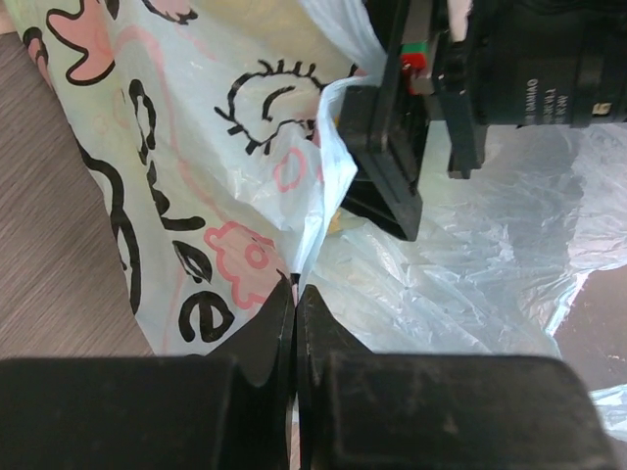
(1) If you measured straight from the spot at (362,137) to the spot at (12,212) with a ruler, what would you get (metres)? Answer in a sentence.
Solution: The actual distance between the spot at (362,137) and the spot at (12,212) is close to 0.238 m.
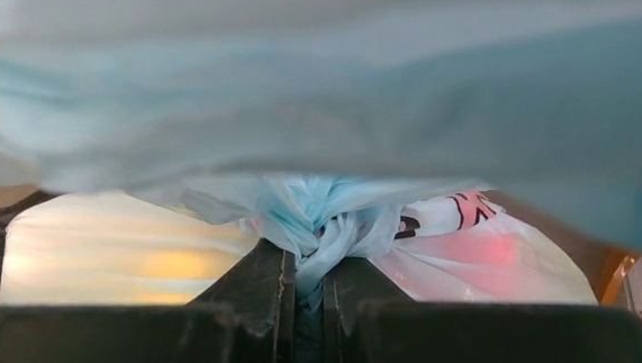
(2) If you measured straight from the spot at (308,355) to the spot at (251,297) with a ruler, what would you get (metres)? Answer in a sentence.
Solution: The actual distance between the spot at (308,355) and the spot at (251,297) is close to 0.015 m.
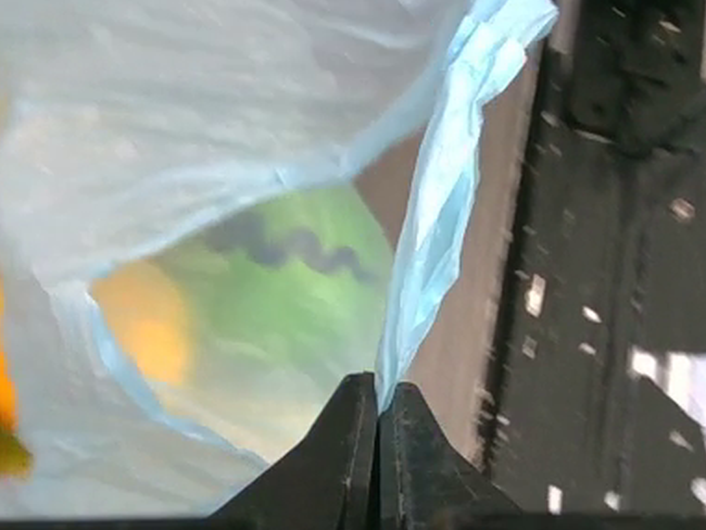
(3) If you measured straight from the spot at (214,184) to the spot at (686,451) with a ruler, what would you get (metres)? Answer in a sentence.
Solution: The actual distance between the spot at (214,184) and the spot at (686,451) is close to 0.286 m.
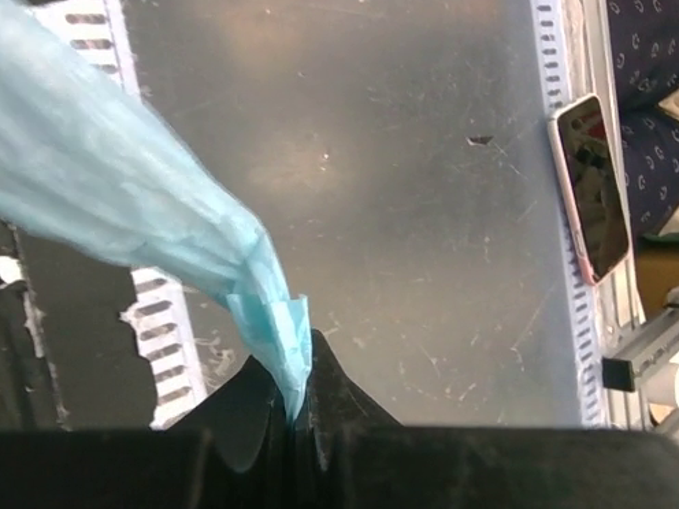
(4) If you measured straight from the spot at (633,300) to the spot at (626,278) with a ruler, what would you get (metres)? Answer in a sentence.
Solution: The actual distance between the spot at (633,300) and the spot at (626,278) is close to 0.027 m.
